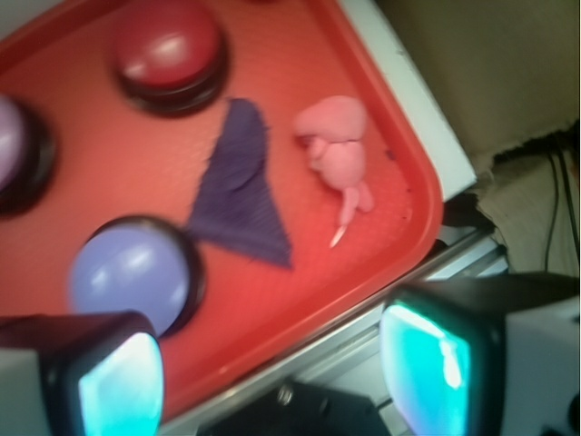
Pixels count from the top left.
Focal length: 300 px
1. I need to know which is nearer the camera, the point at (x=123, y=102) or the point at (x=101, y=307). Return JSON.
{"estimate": "point at (x=101, y=307)"}
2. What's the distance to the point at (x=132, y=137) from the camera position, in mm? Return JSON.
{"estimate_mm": 221}
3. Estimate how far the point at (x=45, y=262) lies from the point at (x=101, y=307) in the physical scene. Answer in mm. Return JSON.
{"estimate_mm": 71}
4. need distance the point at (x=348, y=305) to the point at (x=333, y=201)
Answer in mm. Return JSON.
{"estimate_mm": 78}
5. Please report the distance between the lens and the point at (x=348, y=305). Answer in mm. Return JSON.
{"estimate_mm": 213}
